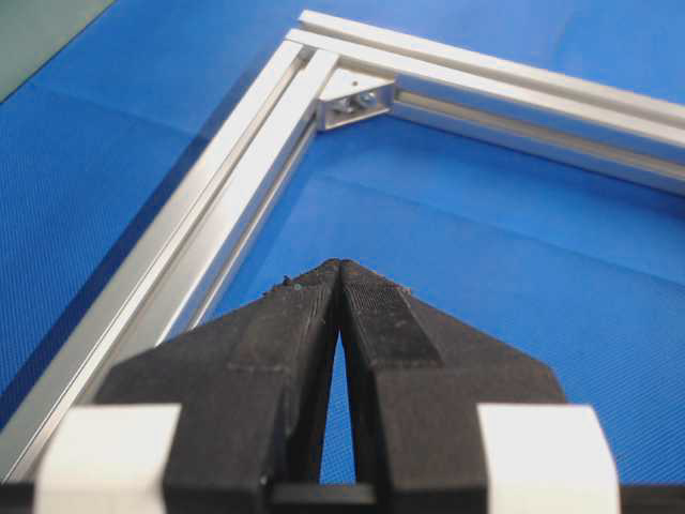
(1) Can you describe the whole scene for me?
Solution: A dark two-fingered gripper with white patches reaches in from the bottom over a blue surface. Silver metal bars run along the left side and across the top, meeting at a corner with a small metal piece tucked inside it. A pale greenish area shows in the upper left corner.
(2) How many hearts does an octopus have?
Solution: An octopus has three hearts.
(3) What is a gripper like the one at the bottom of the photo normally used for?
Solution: Grasping and picking up objects
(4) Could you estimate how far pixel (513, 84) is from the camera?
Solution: 32.2 centimeters.
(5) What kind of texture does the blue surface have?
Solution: It has a fine, ribbed, woven-looking texture with a few faint crease lines.
